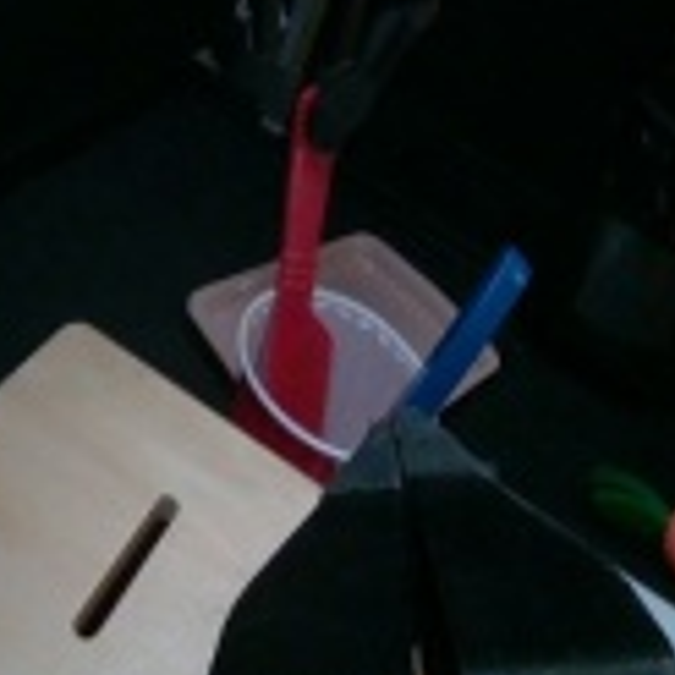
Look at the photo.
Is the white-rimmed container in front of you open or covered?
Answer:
It is open at the top.
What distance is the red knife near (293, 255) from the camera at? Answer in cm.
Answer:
41.3 centimeters.
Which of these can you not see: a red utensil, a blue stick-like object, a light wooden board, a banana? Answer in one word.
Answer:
Banana
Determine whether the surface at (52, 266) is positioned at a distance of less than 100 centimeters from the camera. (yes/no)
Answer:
Yes.
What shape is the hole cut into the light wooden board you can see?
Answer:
A long, narrow slot
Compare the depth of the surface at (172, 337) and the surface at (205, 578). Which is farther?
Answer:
The surface at (172, 337).
